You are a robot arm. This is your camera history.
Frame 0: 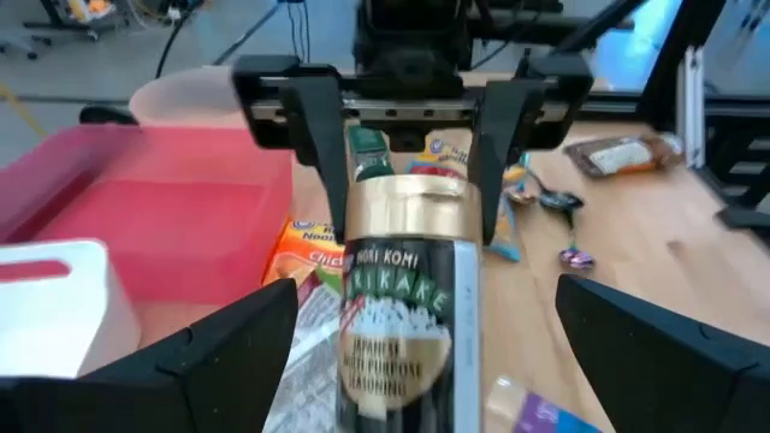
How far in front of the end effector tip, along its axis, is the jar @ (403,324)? 1.9 centimetres
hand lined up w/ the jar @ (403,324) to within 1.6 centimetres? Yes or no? no
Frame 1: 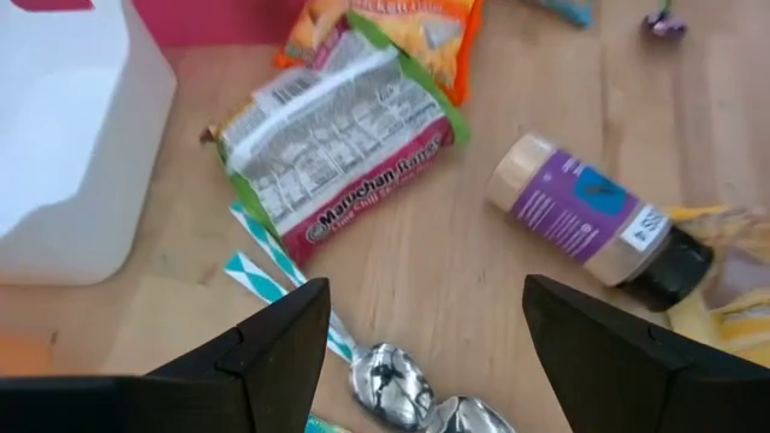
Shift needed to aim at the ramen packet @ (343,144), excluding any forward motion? left 3.6 centimetres, then up 2.0 centimetres
